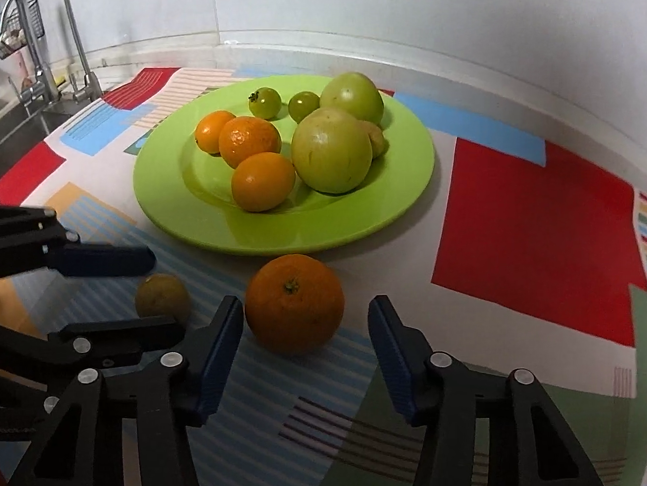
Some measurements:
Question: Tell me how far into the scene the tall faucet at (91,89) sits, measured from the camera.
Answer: ~35.8 centimetres.

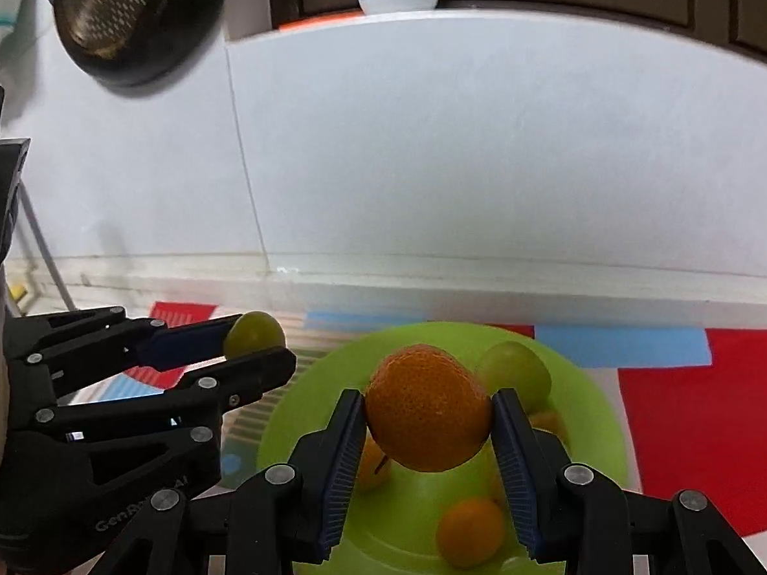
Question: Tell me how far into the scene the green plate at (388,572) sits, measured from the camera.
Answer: ~16.2 centimetres.

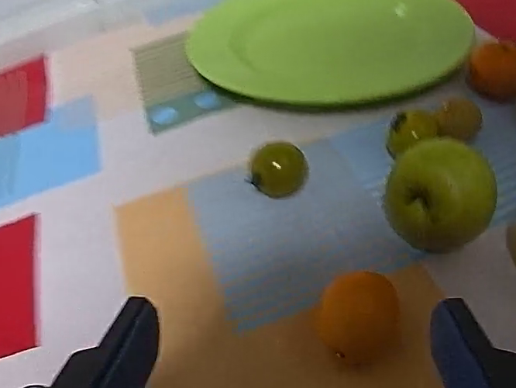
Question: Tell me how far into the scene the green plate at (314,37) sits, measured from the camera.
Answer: ~36.1 centimetres.

